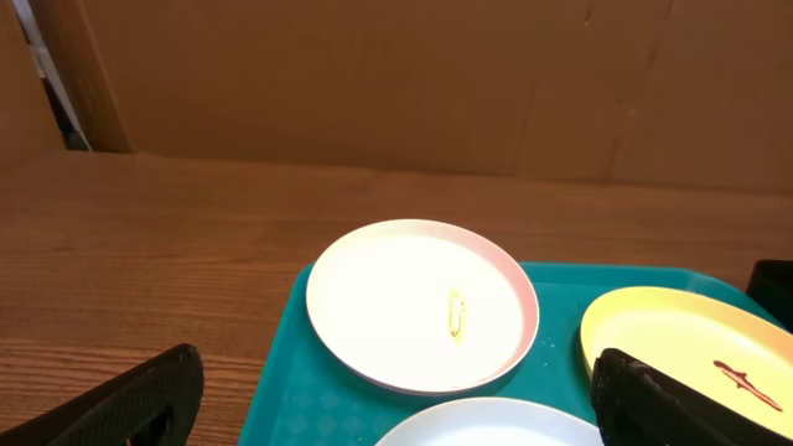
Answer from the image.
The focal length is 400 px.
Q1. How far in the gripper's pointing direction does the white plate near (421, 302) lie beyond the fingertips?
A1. 21.0 centimetres.

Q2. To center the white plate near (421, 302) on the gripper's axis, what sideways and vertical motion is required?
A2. Right 2.0 centimetres, down 14.0 centimetres.

